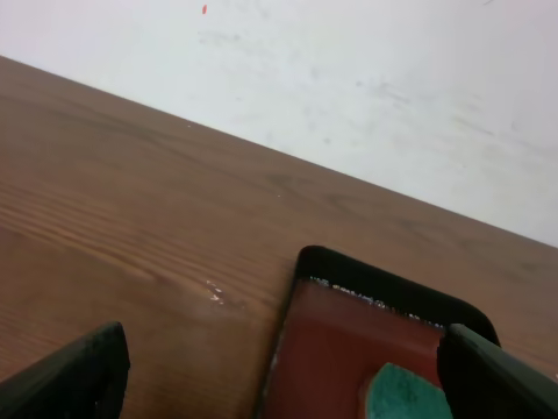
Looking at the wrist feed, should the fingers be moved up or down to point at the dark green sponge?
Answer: Down.
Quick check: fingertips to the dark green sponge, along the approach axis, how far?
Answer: 0.102 m.
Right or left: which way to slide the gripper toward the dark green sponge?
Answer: Right.
